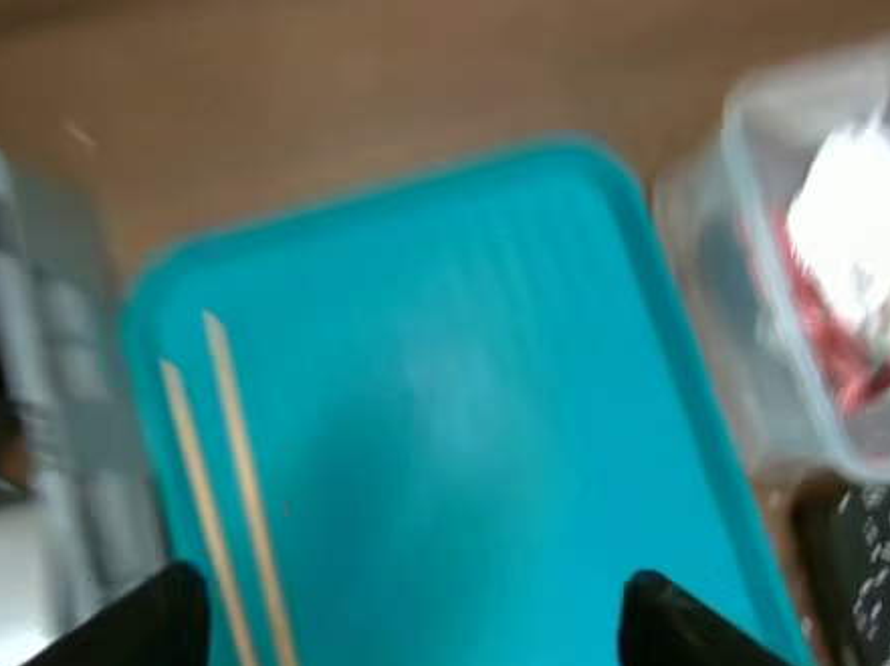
Operator: How far are you from the teal tray @ (477, 404)? Measure from the fingertips. (in centimetres) Roughly is fine.
Robot: ~29cm
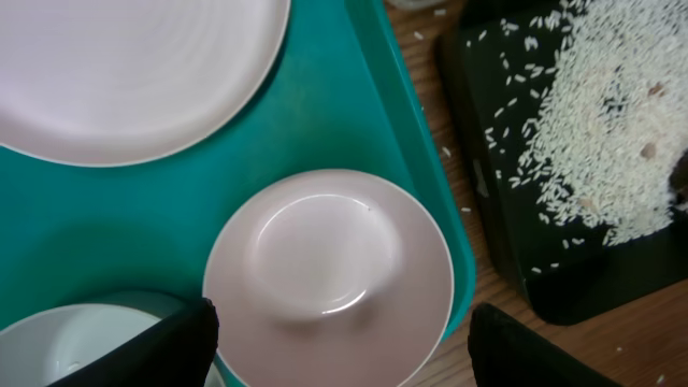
Operator: How far are you from the small pale bowl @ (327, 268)? Measure from the fingertips. (in centimetres) Roughly is fine.
Robot: ~12cm
